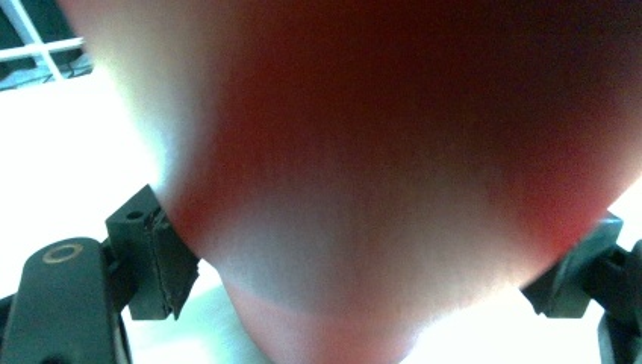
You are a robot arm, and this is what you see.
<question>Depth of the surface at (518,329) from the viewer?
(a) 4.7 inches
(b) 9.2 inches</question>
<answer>(a)</answer>
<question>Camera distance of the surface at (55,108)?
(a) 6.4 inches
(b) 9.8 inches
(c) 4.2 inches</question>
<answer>(b)</answer>
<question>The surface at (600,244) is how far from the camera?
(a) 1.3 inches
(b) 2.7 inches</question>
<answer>(b)</answer>
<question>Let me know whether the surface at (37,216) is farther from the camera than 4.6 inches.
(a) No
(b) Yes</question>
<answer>(b)</answer>
